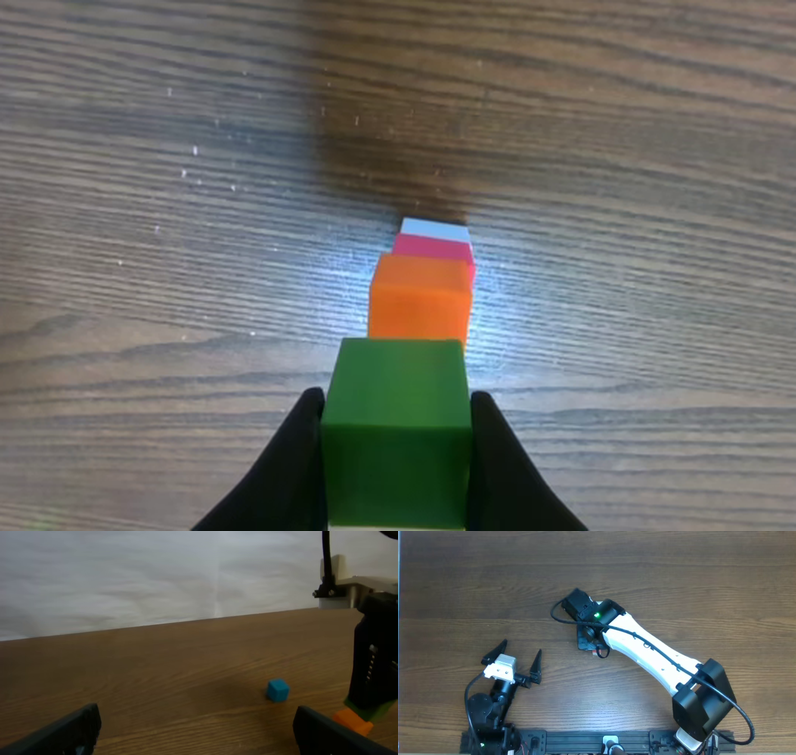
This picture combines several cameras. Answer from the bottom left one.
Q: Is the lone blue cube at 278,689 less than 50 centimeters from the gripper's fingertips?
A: Yes.
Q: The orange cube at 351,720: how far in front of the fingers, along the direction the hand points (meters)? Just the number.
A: 0.116
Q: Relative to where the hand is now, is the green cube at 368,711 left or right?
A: right
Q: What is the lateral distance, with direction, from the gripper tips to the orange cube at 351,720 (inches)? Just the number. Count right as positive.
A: +7.2
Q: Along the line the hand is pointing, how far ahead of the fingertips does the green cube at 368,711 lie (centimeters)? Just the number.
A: 9.1
